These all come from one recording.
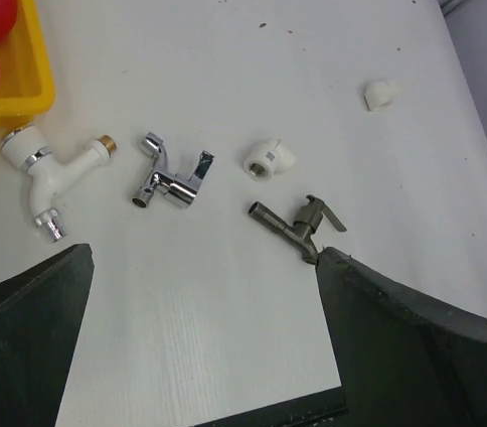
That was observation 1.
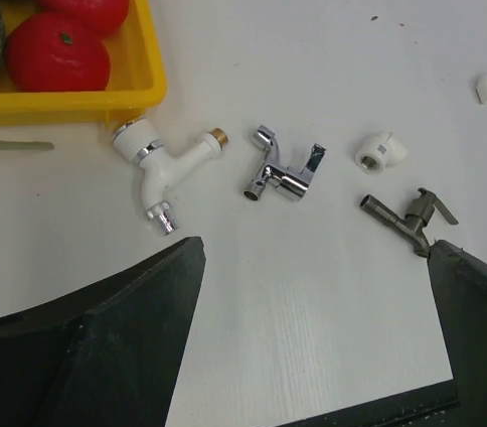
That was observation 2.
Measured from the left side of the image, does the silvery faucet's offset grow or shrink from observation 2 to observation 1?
shrink
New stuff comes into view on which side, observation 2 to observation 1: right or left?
right
